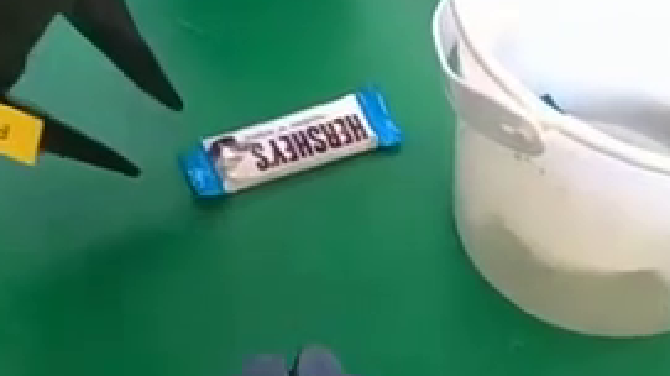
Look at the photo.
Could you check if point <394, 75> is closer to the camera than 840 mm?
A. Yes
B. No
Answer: A. Yes
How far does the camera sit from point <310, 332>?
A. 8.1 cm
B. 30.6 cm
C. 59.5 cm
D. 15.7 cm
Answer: B. 30.6 cm
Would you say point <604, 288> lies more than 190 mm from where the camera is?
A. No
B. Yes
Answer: B. Yes
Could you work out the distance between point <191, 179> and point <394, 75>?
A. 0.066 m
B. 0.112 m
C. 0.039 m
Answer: B. 0.112 m
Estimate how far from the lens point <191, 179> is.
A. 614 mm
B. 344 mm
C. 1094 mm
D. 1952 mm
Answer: B. 344 mm
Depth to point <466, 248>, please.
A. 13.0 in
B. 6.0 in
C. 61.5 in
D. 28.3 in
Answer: A. 13.0 in
